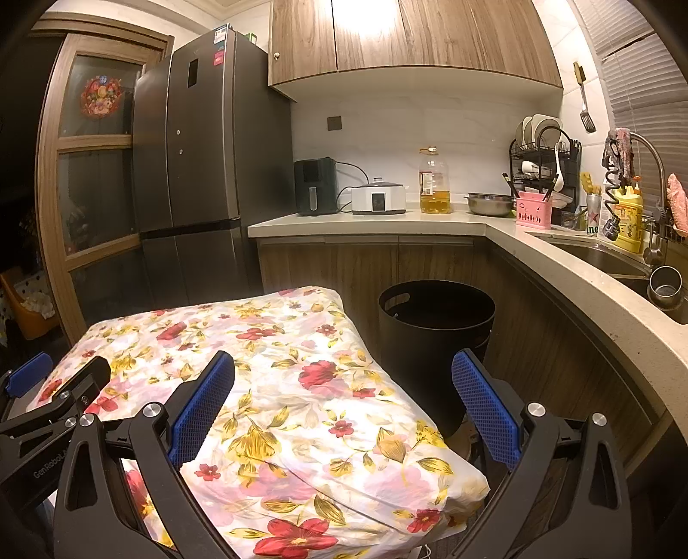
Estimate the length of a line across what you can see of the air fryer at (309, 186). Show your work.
Physical span: about 22.5 cm
Edges: (294, 188), (337, 185)
Span in pixels = sqrt((337 - 294)^2 + (188 - 185)^2) = 43 px
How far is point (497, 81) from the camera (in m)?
0.88
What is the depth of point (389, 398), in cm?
35.2
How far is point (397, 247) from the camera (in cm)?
100.0
